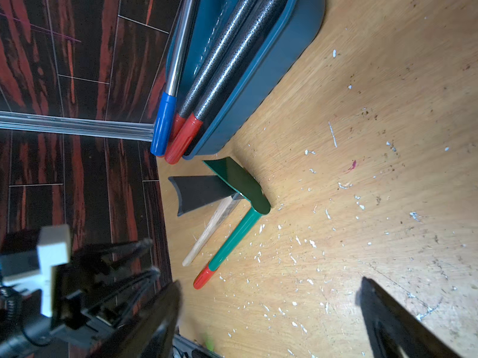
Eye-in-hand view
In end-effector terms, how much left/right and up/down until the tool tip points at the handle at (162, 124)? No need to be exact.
188 millimeters to the left, 6 millimeters up
